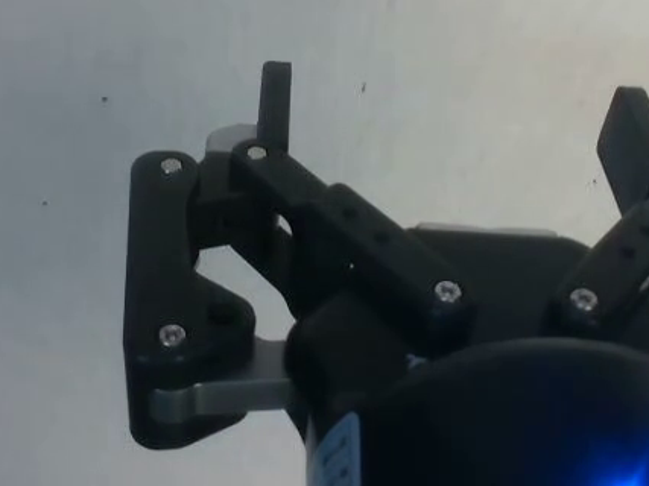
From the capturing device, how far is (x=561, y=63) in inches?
15.80

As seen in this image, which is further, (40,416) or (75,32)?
(40,416)

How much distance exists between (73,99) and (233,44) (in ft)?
0.260

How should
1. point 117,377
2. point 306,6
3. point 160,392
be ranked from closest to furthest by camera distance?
point 160,392, point 306,6, point 117,377

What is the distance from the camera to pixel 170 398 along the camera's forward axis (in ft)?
0.463

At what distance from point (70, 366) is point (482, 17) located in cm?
29.9

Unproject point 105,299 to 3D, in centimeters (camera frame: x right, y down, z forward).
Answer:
(-11.6, 3.0, 49.4)

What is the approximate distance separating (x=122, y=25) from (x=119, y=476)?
304 millimetres

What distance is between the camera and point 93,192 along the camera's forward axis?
452 mm

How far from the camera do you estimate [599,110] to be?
41.5 cm

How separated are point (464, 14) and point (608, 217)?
0.132 m

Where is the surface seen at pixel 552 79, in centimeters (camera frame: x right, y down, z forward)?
(10.1, -7.2, 40.7)

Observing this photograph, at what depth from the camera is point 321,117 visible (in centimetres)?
42.2

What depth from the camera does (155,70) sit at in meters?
0.410

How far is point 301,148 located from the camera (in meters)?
0.433

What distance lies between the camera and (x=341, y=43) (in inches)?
15.71

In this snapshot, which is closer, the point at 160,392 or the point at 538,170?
the point at 160,392

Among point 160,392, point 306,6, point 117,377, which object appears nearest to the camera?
point 160,392

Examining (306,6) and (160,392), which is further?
(306,6)

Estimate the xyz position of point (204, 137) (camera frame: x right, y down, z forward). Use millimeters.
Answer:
(-56, -49, 431)

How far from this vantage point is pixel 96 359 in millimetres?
521

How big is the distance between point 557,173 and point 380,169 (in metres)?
0.083

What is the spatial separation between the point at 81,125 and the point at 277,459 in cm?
24.8
